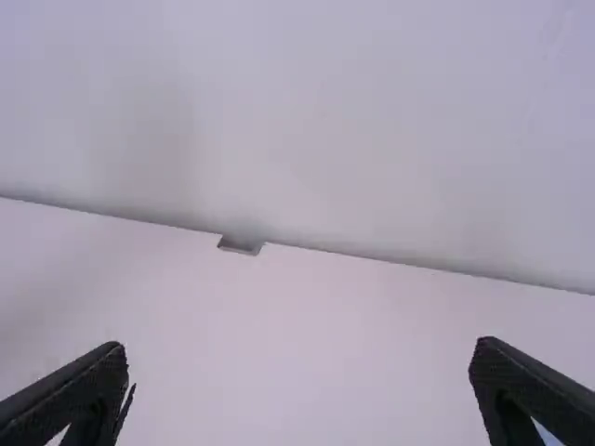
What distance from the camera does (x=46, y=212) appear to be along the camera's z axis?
0.609m

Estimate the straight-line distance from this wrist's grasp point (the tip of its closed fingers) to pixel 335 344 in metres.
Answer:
0.341

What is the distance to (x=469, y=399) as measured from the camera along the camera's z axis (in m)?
0.367

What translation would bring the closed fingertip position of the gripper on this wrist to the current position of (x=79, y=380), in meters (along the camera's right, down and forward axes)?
(-0.046, -0.003, -0.020)

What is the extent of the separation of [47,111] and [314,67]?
0.401 m

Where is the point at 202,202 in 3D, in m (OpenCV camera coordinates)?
(-0.148, -0.039, 0.562)

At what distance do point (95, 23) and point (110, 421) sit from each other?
0.473 meters

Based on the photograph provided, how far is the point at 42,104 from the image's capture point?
515 mm

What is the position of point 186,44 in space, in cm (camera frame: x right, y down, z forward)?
(-12.6, -20.6, 40.6)

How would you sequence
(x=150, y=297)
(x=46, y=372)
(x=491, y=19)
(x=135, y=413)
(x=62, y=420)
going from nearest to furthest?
(x=62, y=420) → (x=491, y=19) → (x=135, y=413) → (x=46, y=372) → (x=150, y=297)

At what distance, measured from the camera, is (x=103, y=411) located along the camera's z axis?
0.277 ft

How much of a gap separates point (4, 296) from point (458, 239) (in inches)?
23.81

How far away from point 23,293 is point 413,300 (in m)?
0.510

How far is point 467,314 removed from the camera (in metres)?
0.446

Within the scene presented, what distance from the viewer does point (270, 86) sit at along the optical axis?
0.415 metres

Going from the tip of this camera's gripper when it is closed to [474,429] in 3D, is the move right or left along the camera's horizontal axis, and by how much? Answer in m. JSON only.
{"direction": "right", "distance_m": 0.168}

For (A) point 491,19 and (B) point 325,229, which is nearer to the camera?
(A) point 491,19

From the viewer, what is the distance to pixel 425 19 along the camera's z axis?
13.15 inches

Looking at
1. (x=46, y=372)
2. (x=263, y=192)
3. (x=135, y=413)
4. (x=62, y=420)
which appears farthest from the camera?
(x=263, y=192)

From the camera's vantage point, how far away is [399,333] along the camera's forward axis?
0.428 m

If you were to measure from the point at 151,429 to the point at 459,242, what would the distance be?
42.4 cm

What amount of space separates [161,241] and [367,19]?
40.8 centimetres

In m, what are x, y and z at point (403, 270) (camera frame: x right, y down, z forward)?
(0.144, 0.060, 0.503)

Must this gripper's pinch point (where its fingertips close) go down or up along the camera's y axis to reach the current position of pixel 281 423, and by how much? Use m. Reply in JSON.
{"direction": "down", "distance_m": 0.156}

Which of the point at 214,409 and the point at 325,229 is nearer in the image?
the point at 214,409

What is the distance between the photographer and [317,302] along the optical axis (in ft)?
1.522

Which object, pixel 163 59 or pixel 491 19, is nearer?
pixel 491 19
